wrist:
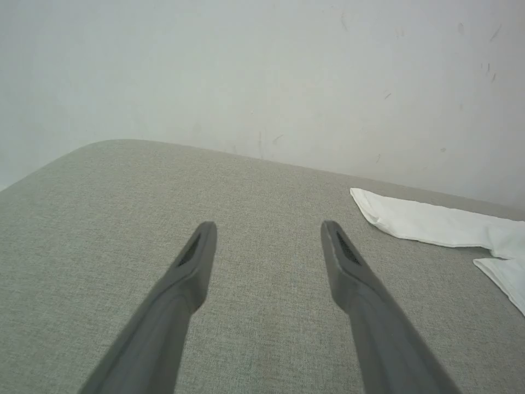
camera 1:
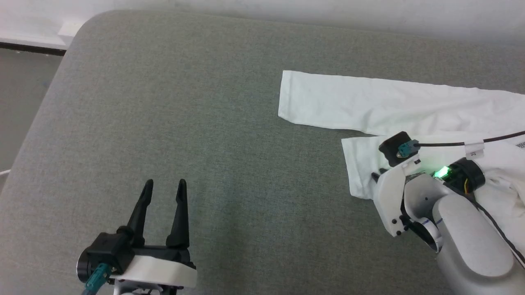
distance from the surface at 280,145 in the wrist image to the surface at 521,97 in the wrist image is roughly 476 millimeters
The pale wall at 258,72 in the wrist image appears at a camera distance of 518 millimeters.
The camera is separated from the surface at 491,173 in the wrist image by 547 millimeters.
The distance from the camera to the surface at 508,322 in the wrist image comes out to 214 millimeters.
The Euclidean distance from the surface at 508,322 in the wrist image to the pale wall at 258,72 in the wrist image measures 514 millimeters.
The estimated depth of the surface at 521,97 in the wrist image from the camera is 461 millimeters.
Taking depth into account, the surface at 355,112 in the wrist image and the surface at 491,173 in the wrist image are 333 millimeters apart.
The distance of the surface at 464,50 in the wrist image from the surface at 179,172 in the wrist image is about 525 millimeters.
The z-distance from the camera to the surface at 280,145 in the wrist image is 595 millimeters.
